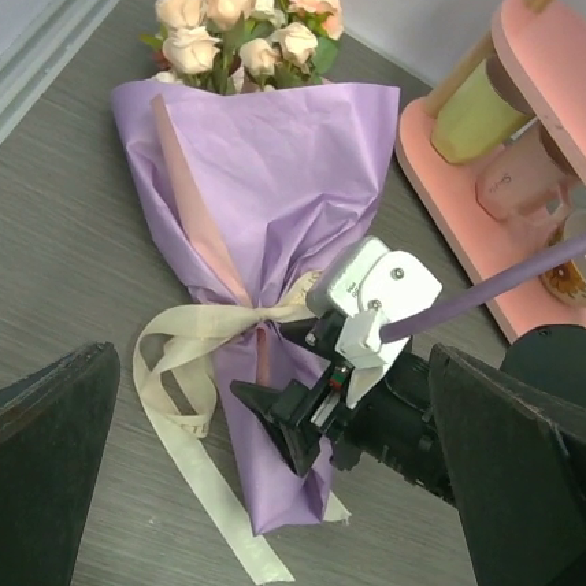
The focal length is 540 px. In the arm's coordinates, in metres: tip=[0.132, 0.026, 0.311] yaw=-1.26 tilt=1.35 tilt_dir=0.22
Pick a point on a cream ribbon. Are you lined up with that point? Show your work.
Cream ribbon: pixel (199, 327)
Where the gripper would land if it went straight down: (120, 477)
Offset right in the picture ≈ 0.042 m
Offset up in the picture ≈ 0.112 m
Picture right, in the arm's axes = (cos(yaw), sin(yaw)) = (cos(-1.26), sin(-1.26)) = (0.306, -0.952)
Picture up, in the arm's axes = (-sin(yaw), cos(yaw)) = (0.952, 0.306)
Move = offset right × picture right + offset up × picture up = 0.042 × (0.306, -0.952) + 0.112 × (0.952, 0.306) = (0.119, -0.006) m
New position = tip + move = (0.132, 0.026) + (0.119, -0.006) = (0.251, 0.020) m
Length of the move = √(0.119² + (-0.006)²) = 0.119 m
Lined up (within 0.02 m)? 0.119 ≥ 0.02, so no
